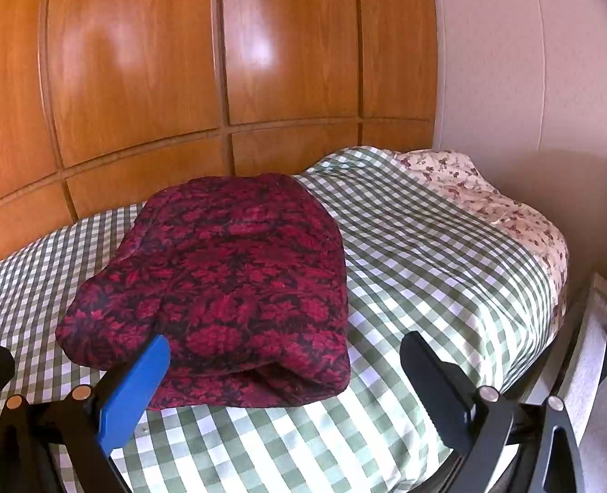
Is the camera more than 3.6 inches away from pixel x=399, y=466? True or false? true
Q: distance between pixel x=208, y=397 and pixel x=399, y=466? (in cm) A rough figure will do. 17 centimeters
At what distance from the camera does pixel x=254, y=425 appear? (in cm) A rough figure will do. 19 centimeters
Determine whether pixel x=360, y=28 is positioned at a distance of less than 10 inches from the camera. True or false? false
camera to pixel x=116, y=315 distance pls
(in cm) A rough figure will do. 15 centimeters
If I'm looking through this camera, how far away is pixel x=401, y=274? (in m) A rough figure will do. 0.35 meters
